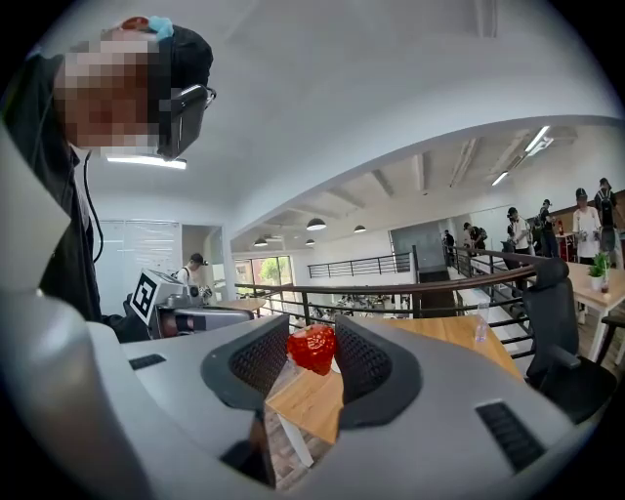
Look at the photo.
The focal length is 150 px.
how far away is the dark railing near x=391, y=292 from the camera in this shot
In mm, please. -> ~1081 millimeters
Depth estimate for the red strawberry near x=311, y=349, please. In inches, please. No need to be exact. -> ~5 inches
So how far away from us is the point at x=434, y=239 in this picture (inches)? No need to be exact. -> ~187 inches
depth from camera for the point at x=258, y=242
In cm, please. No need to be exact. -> ~513 centimeters
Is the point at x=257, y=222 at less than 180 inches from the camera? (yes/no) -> yes
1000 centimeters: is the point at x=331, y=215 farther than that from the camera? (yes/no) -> no
